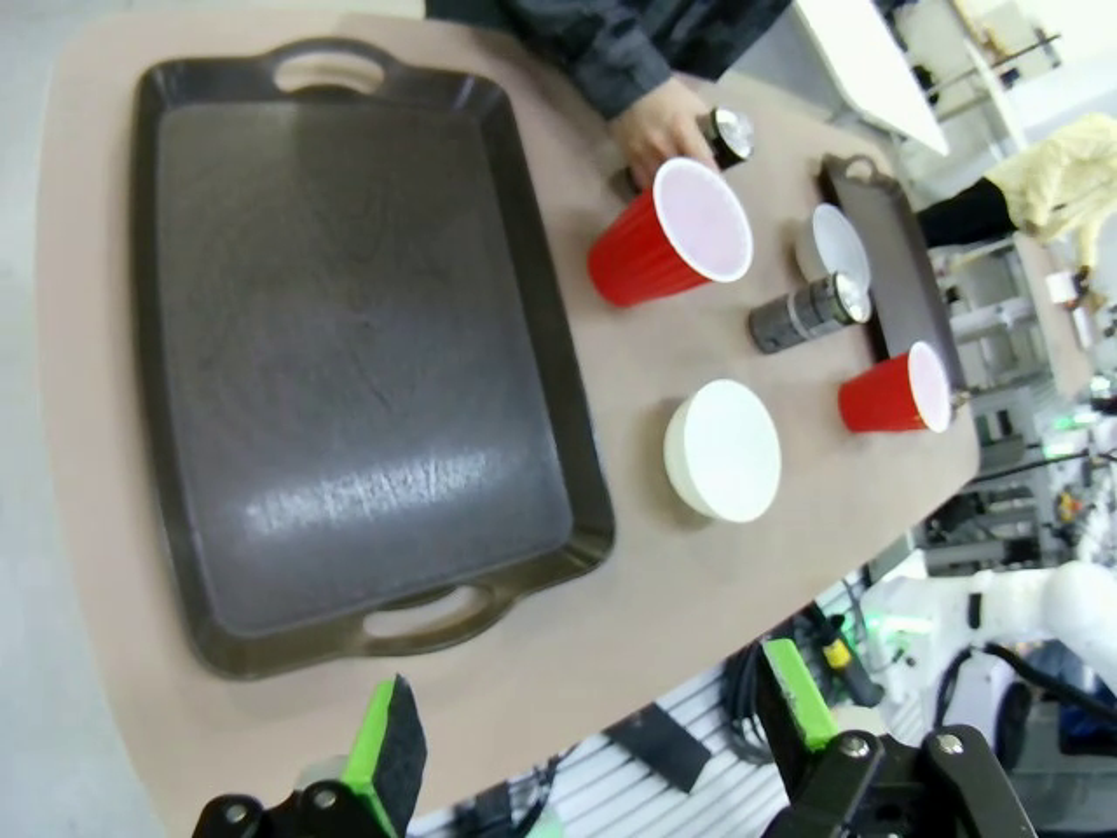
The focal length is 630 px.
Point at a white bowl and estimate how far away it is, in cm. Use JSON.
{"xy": [723, 461], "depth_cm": 51.3}
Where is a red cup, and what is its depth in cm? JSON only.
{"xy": [681, 236], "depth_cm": 45.1}
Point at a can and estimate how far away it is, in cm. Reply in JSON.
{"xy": [831, 304], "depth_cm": 53.3}
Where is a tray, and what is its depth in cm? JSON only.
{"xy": [370, 432], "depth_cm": 38.4}
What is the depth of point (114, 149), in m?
0.305
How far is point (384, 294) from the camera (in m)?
0.405
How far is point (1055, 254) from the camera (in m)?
2.072
